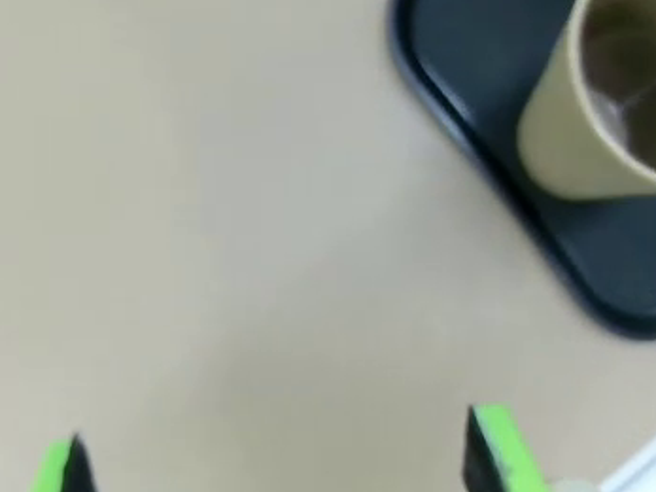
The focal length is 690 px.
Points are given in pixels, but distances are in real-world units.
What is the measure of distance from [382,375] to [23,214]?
0.768 feet

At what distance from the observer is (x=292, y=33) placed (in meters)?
0.38

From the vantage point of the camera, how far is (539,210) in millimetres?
372

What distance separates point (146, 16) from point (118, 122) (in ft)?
0.22

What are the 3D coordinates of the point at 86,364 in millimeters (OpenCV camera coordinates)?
(-143, 73, 394)

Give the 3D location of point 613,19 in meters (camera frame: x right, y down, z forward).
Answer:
(0.140, -0.104, 0.300)

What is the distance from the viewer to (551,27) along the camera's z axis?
0.37 metres

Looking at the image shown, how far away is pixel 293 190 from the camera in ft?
1.25

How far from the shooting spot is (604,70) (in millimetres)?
356

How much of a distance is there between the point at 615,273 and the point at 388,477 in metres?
0.17

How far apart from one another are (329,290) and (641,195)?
187 mm

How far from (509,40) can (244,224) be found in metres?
0.18

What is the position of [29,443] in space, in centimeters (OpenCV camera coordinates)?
(-18.5, 13.0, 39.9)

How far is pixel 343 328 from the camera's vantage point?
0.38 m

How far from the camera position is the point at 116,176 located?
387 millimetres

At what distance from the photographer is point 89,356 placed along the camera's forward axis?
393mm

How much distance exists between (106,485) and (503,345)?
0.825ft

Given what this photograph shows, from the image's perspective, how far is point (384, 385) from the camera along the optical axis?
384mm
